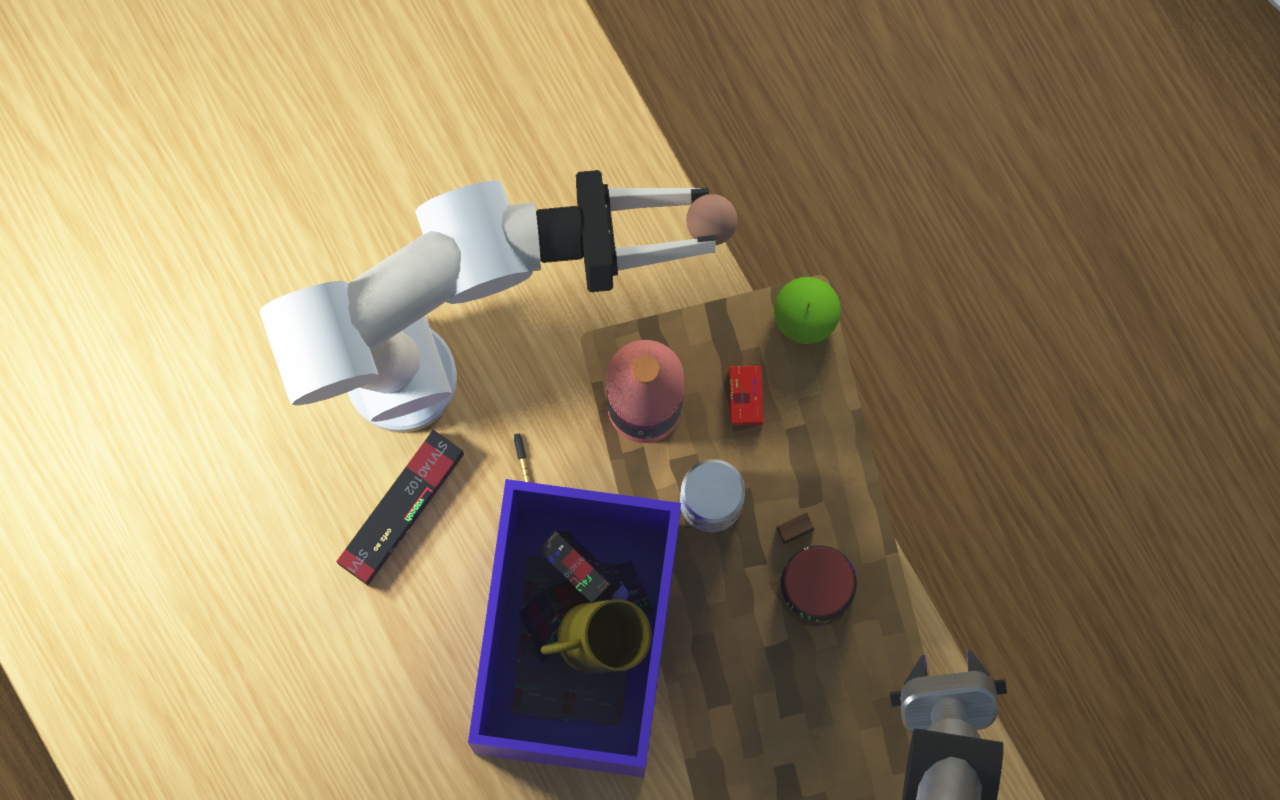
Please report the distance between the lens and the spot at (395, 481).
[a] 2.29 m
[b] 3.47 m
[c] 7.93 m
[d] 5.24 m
[d] 5.24 m

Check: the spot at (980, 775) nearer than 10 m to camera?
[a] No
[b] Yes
[b] Yes

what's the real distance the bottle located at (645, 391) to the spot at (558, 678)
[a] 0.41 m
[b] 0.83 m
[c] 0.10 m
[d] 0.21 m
[a] 0.41 m

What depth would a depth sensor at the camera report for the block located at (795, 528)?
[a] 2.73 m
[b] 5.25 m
[b] 5.25 m

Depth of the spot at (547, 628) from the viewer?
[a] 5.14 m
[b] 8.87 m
[a] 5.14 m

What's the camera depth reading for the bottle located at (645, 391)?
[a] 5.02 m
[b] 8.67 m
[a] 5.02 m

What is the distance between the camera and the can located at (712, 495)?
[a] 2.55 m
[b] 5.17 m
[b] 5.17 m

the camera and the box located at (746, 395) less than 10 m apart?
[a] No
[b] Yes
[b] Yes

